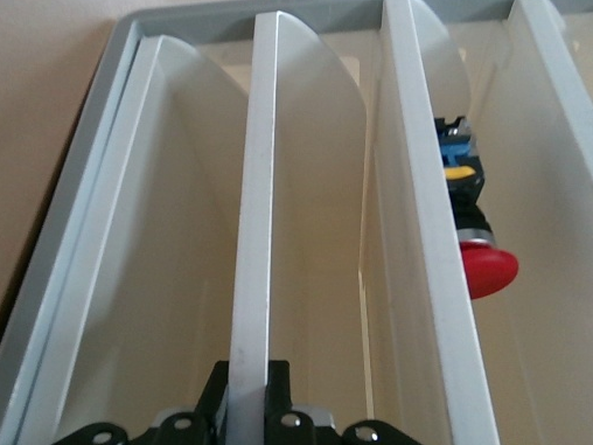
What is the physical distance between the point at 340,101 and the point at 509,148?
0.10 m

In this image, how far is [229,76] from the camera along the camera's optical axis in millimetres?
264

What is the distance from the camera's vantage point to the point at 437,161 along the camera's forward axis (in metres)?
0.18

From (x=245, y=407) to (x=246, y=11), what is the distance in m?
0.20

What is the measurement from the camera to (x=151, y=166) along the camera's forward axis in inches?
9.49

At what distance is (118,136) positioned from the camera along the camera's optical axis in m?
0.22

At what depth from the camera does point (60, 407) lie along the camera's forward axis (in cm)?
16.2

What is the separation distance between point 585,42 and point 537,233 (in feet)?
0.39

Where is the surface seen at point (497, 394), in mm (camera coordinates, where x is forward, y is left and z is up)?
(256, -112, -96)

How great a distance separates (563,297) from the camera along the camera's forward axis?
0.20 meters

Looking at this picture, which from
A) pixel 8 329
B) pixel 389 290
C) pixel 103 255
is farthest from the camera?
pixel 389 290

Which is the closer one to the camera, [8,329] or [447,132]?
[8,329]

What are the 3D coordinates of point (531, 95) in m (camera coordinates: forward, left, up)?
(0.224, -0.115, 0.062)

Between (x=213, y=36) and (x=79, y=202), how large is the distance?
123 millimetres

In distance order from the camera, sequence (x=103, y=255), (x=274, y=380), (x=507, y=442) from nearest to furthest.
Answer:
(x=274, y=380), (x=103, y=255), (x=507, y=442)

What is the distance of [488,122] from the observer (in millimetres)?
265

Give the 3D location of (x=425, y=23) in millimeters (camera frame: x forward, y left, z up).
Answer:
(241, -68, 106)

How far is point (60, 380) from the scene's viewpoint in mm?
166

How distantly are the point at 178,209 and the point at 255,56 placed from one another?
10.1 centimetres

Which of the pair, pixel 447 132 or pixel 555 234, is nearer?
pixel 555 234

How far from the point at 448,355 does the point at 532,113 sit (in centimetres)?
14.0

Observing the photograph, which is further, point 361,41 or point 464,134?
point 361,41

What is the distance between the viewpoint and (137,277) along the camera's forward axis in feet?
0.74
